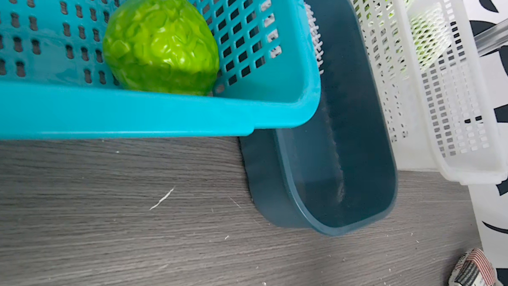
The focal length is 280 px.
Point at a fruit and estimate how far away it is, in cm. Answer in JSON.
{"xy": [159, 46], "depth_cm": 16.3}
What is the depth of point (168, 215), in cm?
21.2
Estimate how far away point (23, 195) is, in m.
0.16
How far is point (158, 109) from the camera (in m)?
0.11
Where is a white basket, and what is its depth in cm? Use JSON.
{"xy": [429, 146], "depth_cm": 27.6}
